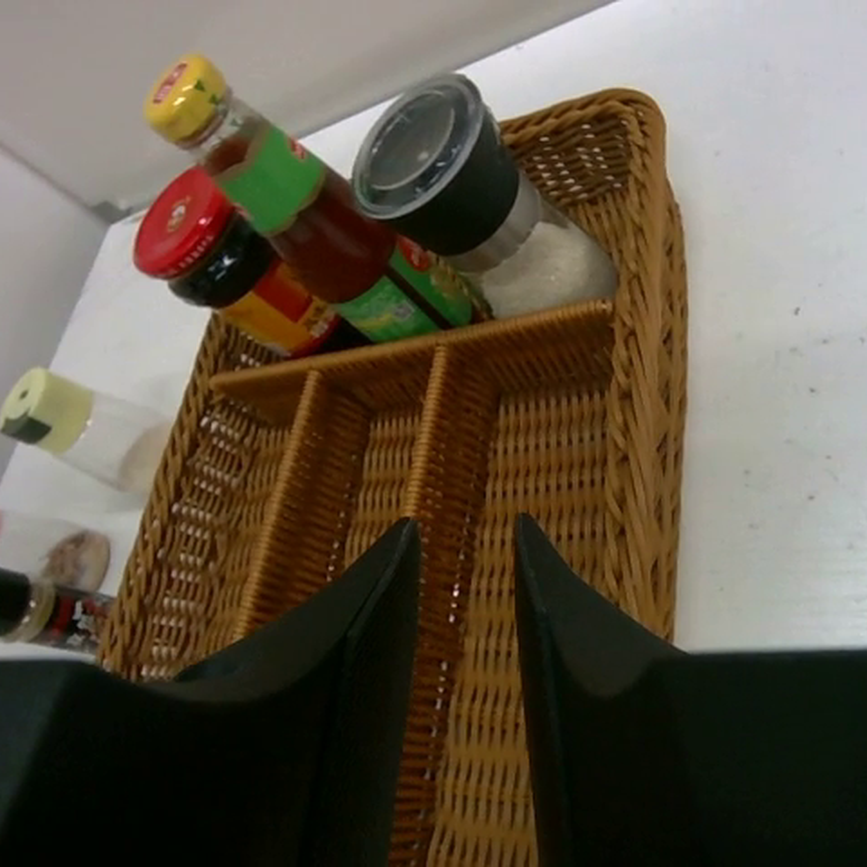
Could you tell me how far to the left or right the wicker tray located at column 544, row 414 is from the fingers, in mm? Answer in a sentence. To be in line with the wicker tray, the fingertips should slide 33 mm to the right.
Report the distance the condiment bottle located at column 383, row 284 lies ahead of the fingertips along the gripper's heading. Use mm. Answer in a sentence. Along the tool axis, the condiment bottle located at column 383, row 284 sits beyond the tool tip by 186 mm.
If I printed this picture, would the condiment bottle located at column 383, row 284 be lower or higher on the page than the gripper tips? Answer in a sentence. The condiment bottle located at column 383, row 284 is higher in the picture.
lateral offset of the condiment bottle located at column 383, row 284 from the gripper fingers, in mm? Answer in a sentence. The left/right displacement of the condiment bottle located at column 383, row 284 relative to the tool tip is 42 mm to the left.
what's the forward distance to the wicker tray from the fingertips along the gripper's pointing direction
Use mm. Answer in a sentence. The gripper's remaining advance to be level with the wicker tray is 154 mm.
